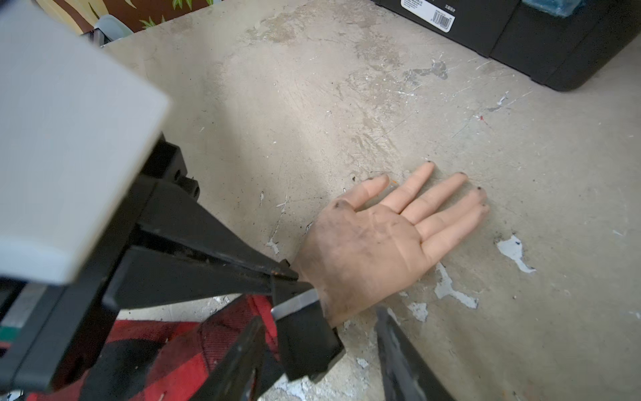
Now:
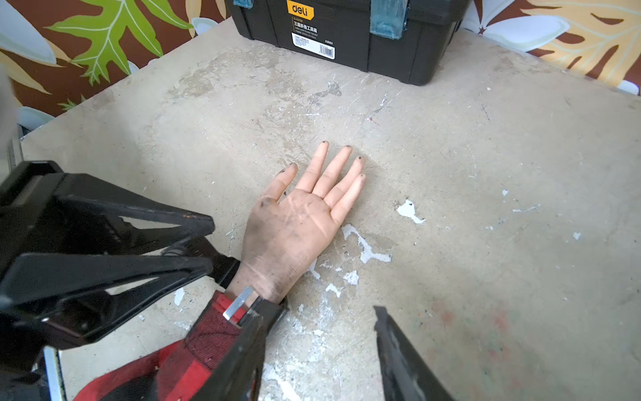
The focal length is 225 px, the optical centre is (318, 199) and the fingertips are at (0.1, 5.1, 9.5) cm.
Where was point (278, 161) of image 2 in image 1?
[352, 138]
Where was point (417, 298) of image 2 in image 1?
[504, 372]
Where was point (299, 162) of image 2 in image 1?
[379, 147]
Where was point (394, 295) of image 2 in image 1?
[472, 354]
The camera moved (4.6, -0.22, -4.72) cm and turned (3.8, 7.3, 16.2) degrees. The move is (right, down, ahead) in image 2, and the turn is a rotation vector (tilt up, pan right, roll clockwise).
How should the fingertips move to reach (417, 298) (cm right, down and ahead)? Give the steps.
Same point in image 1: (504, 372)
Lens distortion: small
With the camera's turn undone = (504, 372) rotated by (-3.8, -7.3, -16.2) degrees = (506, 324)
Disparity in x = 506 - 417 = 89 px
Pixels from centre = 506 - 318 = 188 px
Depth = (focal length * move right - pixels from centre * move ahead) / disparity = (225 * 4.6 - 188 * (-4.72)) / 89 = (1035 - (-887.36)) / 89 = 1922.36 / 89 = 21.6 cm
Right of the camera ≈ 9.5 cm
Down from the camera ≈ 8.9 cm
From the fingertips = (right, down, depth) - fingertips = (9.5, 8.9, 21.6) - (0.1, 5.1, 9.5) = (9.4, 3.8, 12.1) cm
Would closing now pinch that exact spot? no
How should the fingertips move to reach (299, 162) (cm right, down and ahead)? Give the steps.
Same point in image 1: (379, 147)
Lens distortion: small
With the camera's turn undone = (379, 147) rotated by (-3.8, -7.3, -16.2) degrees = (335, 153)
Disparity in x = 335 - 299 = 36 px
Pixels from centre = 335 - 318 = 17 px
Depth = (focal length * move right - pixels from centre * move ahead) / disparity = (225 * 4.6 - 17 * (-4.72)) / 36 = (1035 - (-80.24)) / 36 = 1115.24 / 36 = 31.0 cm
Right of the camera ≈ -2.6 cm
Down from the camera ≈ -4.9 cm
From the fingertips = (right, down, depth) - fingertips = (-2.6, -4.9, 31.0) - (0.1, 5.1, 9.5) = (-2.7, -10.0, 21.5) cm
Would closing now pinch that exact spot? no
